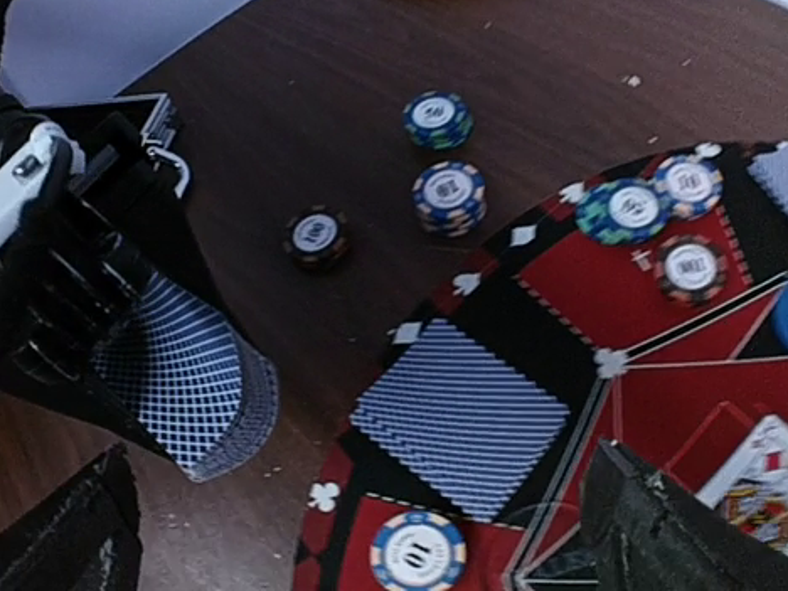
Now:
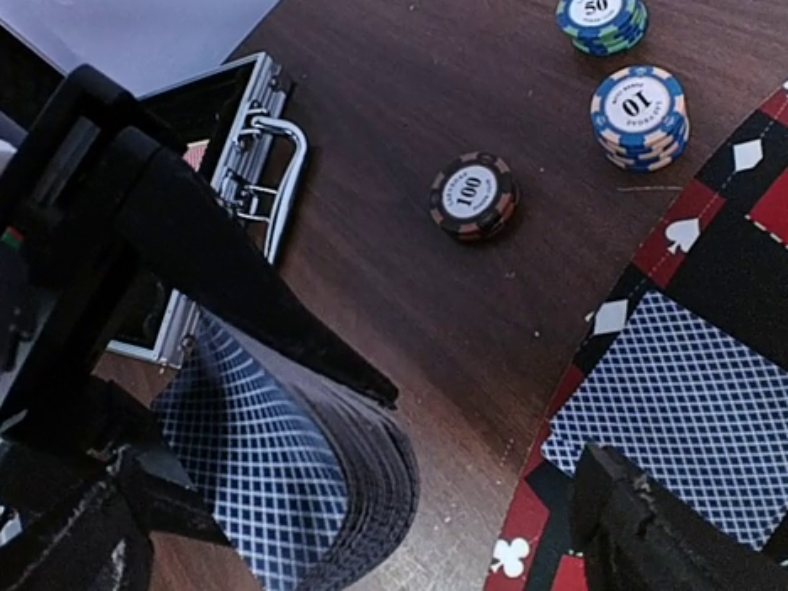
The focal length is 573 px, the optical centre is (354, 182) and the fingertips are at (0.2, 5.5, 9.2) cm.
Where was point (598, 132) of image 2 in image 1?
[415, 204]
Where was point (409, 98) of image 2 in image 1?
[278, 155]
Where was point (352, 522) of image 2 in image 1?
[237, 420]
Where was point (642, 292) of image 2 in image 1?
[432, 317]
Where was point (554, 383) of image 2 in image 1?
[361, 374]
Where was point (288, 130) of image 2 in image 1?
[177, 163]
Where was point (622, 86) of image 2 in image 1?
[439, 174]
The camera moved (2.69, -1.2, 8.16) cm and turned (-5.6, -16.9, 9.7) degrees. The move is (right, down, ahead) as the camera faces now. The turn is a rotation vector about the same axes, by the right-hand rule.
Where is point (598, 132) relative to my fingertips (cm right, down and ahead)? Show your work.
Same point in image 1: (415, 204)
Lens distortion: too large to triangulate
Depth ≈ 21.7 cm
Right of the camera ≈ 9.9 cm
Down from the camera ≈ -2.0 cm
Offset = (right, down, depth) − fingertips = (9.9, -2.0, 21.7) − (0.2, 5.5, 9.2) = (9.7, -7.5, 12.5) cm
Would the fingertips close on that exact spot? no
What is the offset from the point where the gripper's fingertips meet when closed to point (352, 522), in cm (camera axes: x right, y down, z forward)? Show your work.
Same point in image 1: (237, 420)
Lens distortion: too large to triangulate
Depth ≈ 9.5 cm
Right of the camera ≈ 0.0 cm
Down from the camera ≈ 6.5 cm
Offset = (right, down, depth) − fingertips = (0.0, 6.5, 9.5) − (0.2, 5.5, 9.2) = (-0.2, 1.0, 0.3) cm
Would the fingertips close on that exact spot? maybe
